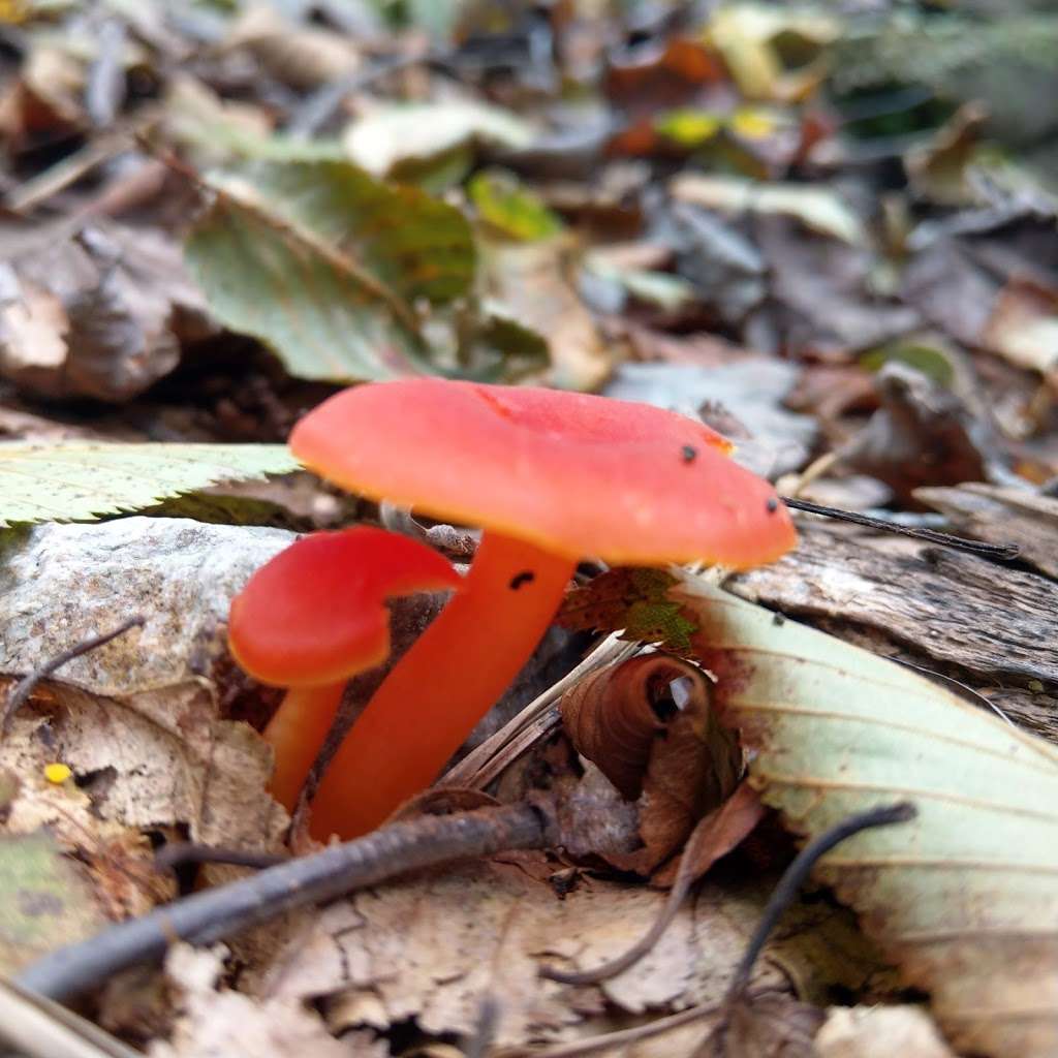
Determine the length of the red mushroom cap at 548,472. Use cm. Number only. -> 3.9
